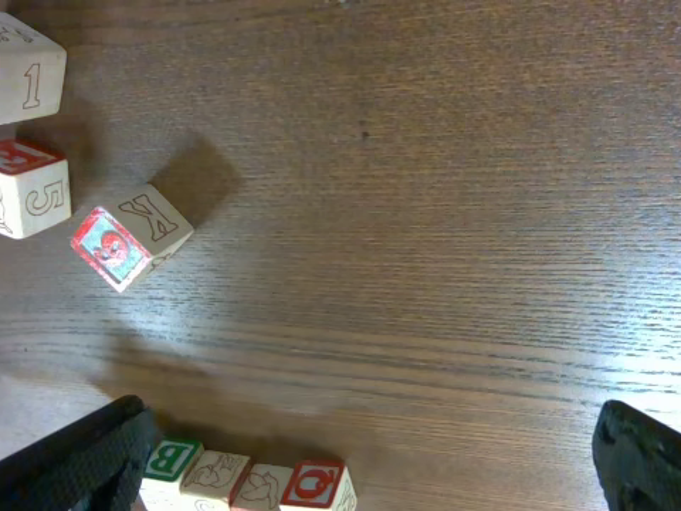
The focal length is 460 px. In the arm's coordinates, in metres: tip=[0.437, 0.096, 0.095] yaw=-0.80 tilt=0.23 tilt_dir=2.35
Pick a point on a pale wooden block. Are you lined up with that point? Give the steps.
Pale wooden block: pixel (10, 175)
Spot straight below the gripper: (429, 238)
Error right in the image ~ -0.167 m
Error up in the image ~ 0.024 m
Image right, in the arm's axes = (cos(yaw), sin(yaw)) = (cos(-0.80), sin(-0.80)) = (0.697, -0.717)
Image up, in the arm's axes = (-sin(yaw), cos(yaw)) = (0.717, 0.697)
Move = error right * image right + error up * image up = -0.167 * (0.697, -0.717) + 0.024 * (0.717, 0.697) = (-0.099, 0.136) m
Target = tip + move = (0.437, 0.096) + (-0.099, 0.136) = (0.338, 0.232) m
Distance to move = sqrt((-0.099)**2 + 0.136**2) = 0.168 m
Lined up (within 0.02 m)? 0.168 >= 0.02, so no
